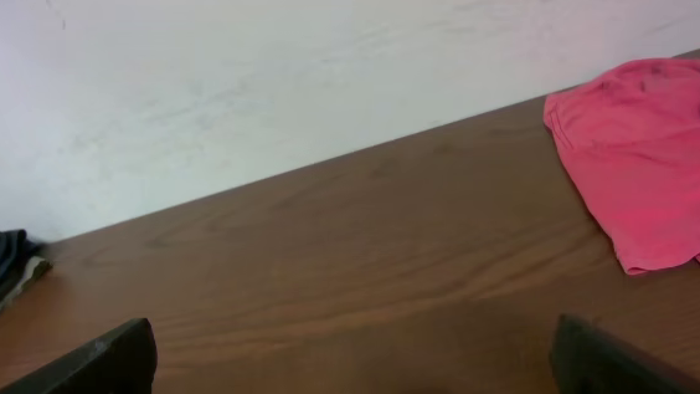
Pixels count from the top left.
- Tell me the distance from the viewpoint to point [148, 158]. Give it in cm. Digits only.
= 61
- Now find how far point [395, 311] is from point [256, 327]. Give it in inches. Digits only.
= 5
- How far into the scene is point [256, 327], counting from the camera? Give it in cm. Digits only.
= 35
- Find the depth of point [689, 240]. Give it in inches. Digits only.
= 11
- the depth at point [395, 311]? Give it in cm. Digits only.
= 32
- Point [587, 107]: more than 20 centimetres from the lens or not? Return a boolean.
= True
